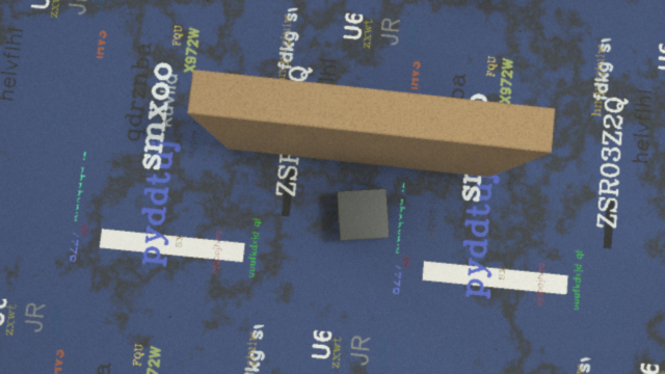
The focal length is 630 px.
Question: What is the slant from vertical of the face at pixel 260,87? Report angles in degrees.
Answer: 90

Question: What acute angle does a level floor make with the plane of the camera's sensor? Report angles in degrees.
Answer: 5

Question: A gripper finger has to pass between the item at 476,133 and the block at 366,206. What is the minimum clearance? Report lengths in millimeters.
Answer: 23

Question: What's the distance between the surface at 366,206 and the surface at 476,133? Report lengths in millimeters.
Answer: 137

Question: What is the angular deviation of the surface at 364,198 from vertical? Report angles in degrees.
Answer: 90

